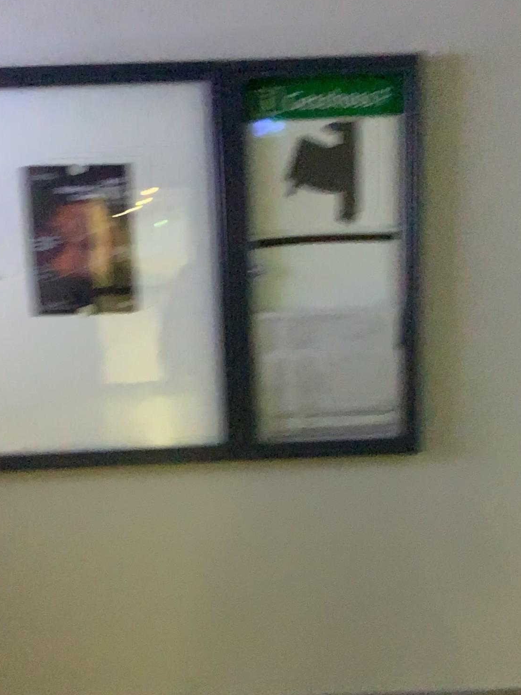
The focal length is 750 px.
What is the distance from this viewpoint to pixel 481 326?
2.23m

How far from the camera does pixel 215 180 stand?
2159 millimetres

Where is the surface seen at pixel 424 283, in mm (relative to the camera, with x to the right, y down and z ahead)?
(480, -186, 2207)

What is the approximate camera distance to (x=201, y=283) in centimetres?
221

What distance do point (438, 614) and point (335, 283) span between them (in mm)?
1093

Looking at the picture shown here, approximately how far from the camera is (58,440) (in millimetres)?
2268

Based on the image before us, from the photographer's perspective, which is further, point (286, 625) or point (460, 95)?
point (286, 625)

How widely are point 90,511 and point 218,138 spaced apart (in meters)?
1.17

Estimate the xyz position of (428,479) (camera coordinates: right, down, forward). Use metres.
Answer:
(0.51, 0.40, 2.30)

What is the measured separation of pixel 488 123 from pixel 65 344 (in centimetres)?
137

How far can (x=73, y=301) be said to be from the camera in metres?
2.21

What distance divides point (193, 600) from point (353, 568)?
0.51 meters

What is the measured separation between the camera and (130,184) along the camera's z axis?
2.16 m

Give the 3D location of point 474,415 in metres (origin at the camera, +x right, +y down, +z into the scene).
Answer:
(0.65, 0.21, 2.27)

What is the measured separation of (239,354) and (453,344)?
25.0 inches

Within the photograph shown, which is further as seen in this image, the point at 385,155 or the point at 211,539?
the point at 211,539

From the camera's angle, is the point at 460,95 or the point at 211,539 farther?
the point at 211,539

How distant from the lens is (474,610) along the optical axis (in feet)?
7.73

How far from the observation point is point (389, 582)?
92.2 inches

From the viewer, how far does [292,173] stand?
2156 millimetres

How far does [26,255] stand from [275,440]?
0.90 m
